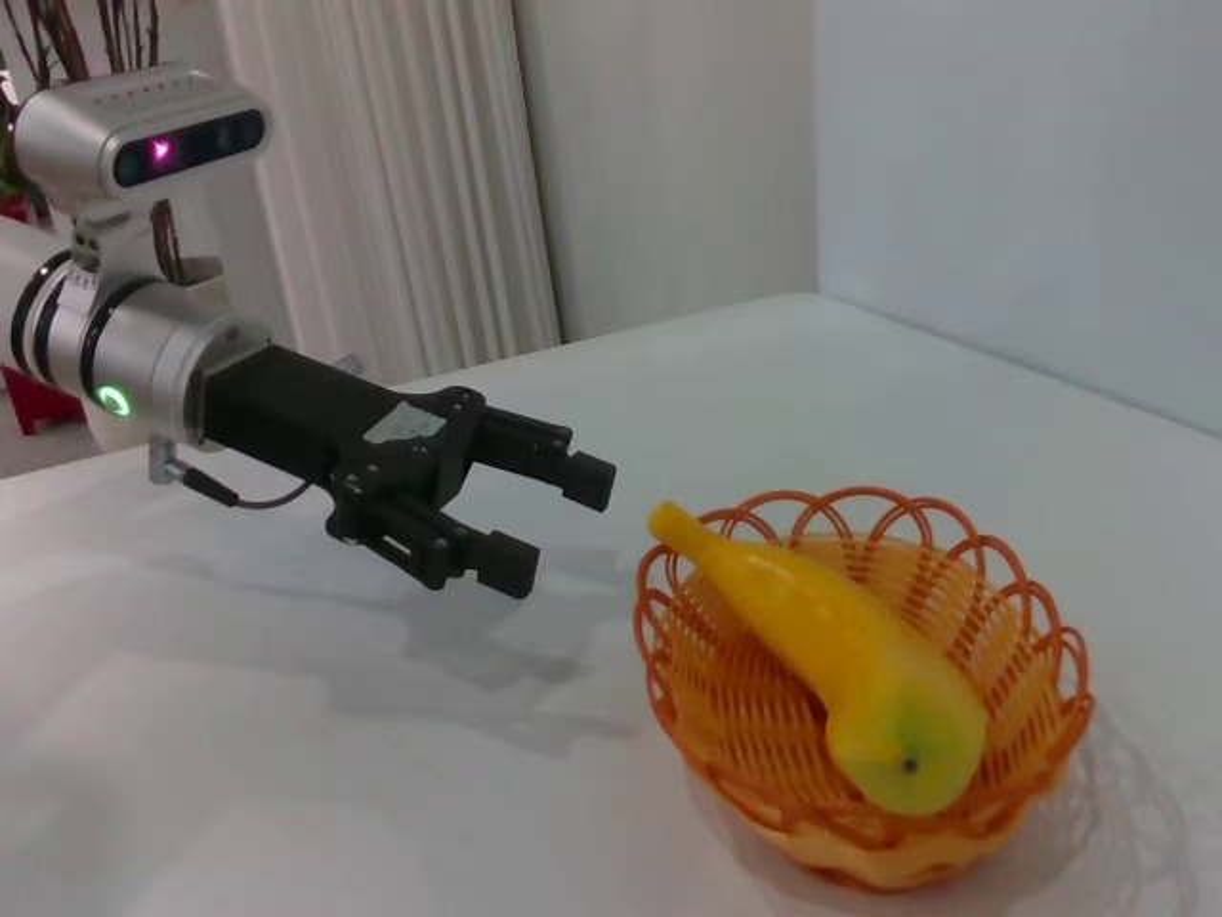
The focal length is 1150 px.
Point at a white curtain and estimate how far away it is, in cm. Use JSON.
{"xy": [384, 174], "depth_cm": 143.1}
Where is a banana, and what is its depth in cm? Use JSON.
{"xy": [841, 640], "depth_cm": 34.3}
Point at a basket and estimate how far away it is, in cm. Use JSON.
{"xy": [1030, 650], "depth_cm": 35.3}
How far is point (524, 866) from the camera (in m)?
0.34
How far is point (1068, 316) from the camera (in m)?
0.62
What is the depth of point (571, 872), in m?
0.33
